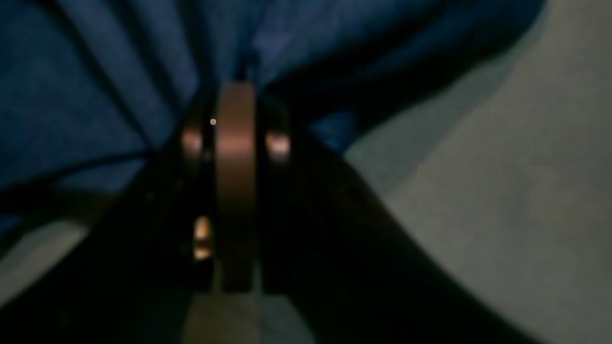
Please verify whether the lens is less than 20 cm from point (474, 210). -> Yes.
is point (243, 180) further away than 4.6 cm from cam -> Yes.
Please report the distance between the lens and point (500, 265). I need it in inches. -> Roughly 5.2 in from the viewpoint.
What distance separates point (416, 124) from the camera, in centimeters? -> It's 14.3 cm away.
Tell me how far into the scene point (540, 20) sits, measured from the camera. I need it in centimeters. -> Looks like 14.0 cm.
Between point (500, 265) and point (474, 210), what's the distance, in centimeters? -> Just about 1.5 cm.
